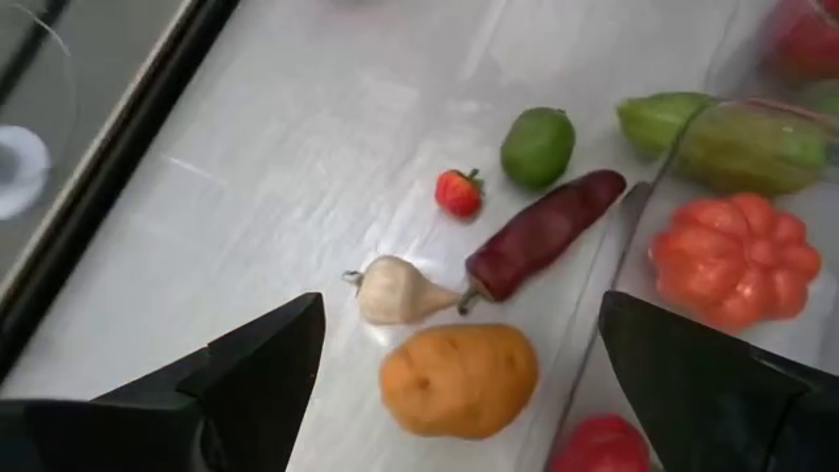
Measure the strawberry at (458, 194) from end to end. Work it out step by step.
Real span: about 3.2 cm
Edge pixels: (458, 171), (458, 219)
Span in the image = 219 - 171 = 48 px
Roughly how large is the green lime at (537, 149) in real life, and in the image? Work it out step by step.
Real span: about 5.3 cm
Edge pixels: (519, 186), (557, 109)
Span in the image = sqrt((557 - 519)^2 + (186 - 109)^2) = 86 px
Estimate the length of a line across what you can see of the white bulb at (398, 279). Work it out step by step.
Real span: about 4.5 cm
Edge pixels: (388, 255), (418, 321)
Span in the image = sqrt((418 - 388)^2 + (321 - 255)^2) = 72 px
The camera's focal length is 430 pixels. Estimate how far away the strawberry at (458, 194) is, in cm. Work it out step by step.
Depth = focal length * real span / span in the image = 430 * 3.2 / 48 = 28.7 cm
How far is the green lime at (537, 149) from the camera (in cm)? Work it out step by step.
Depth = focal length * real span / span in the image = 430 * 5.3 / 86 = 26.5 cm
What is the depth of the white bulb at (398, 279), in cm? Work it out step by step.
Depth = focal length * real span / span in the image = 430 * 4.5 / 72 = 26.9 cm
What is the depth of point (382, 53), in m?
0.332
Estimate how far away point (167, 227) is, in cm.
31.9
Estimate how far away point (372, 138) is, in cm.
31.9
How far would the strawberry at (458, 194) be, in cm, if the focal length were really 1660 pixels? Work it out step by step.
Depth = focal length * real span / span in the image = 1660 * 3.2 / 48 = 110.7 cm
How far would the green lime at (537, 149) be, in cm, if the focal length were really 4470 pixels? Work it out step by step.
Depth = focal length * real span / span in the image = 4470 * 5.3 / 86 = 275.5 cm
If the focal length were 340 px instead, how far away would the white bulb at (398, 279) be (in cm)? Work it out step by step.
Depth = focal length * real span / span in the image = 340 * 4.5 / 72 = 21.2 cm
